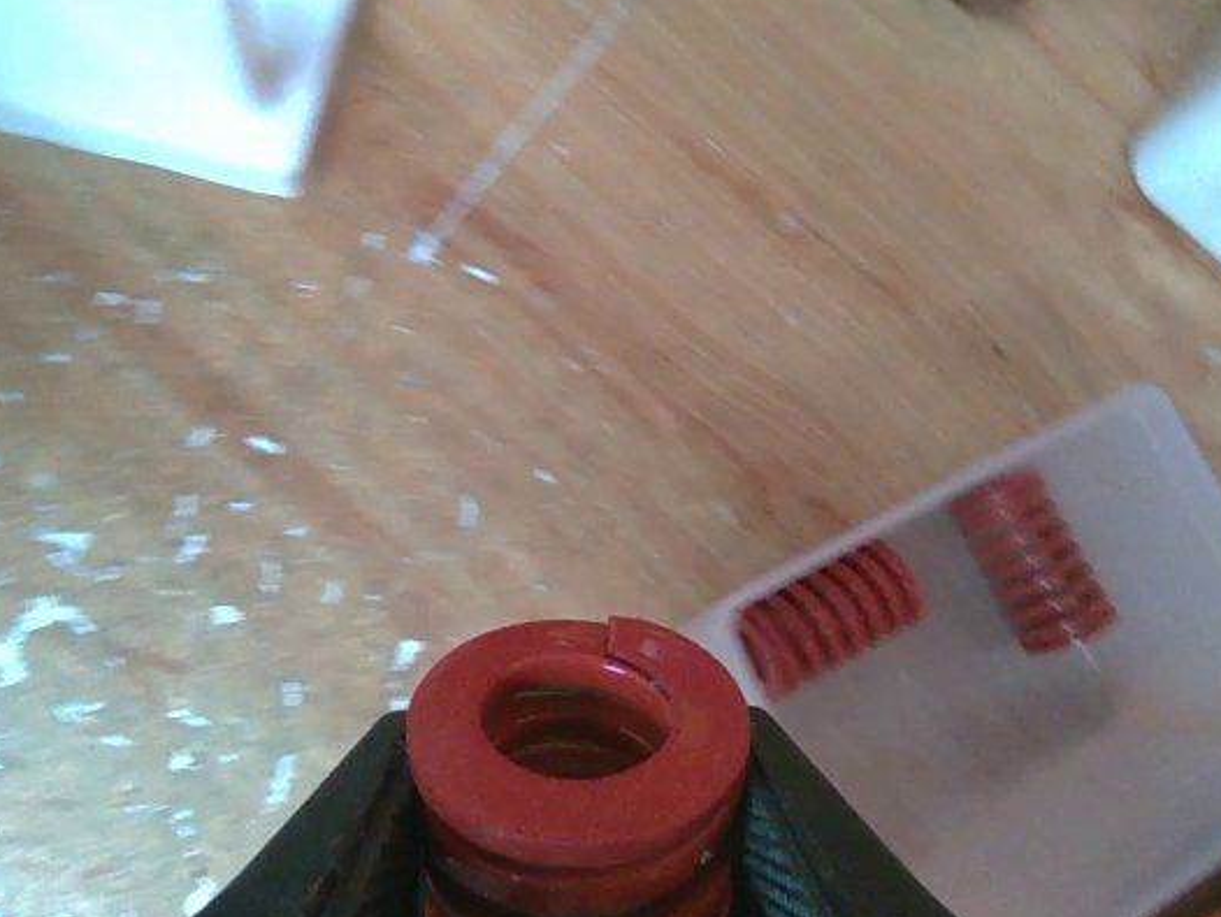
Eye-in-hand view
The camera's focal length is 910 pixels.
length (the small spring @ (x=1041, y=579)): 5 centimeters
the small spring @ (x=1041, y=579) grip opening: 3 centimeters
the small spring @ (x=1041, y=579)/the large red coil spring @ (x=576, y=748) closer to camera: the large red coil spring
